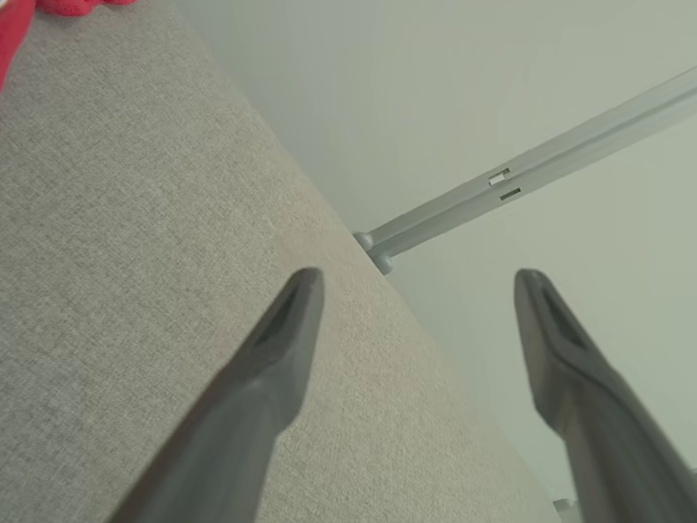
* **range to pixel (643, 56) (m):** 0.556
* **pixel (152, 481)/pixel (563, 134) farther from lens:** pixel (563, 134)
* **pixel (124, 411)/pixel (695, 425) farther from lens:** pixel (695, 425)
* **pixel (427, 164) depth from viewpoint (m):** 0.722
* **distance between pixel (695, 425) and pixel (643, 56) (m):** 0.774
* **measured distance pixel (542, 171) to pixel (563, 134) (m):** 0.061
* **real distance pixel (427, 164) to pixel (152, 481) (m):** 0.695
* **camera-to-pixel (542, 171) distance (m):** 0.675
